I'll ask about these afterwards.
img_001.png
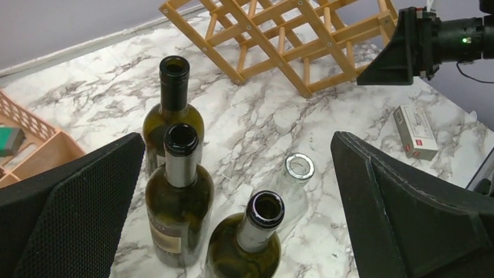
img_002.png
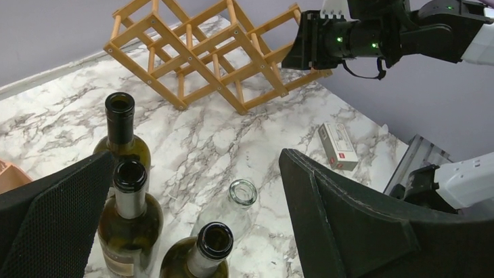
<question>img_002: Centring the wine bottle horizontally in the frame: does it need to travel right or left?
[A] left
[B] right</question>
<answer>B</answer>
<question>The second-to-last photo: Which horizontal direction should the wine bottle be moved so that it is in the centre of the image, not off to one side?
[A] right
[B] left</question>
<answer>A</answer>
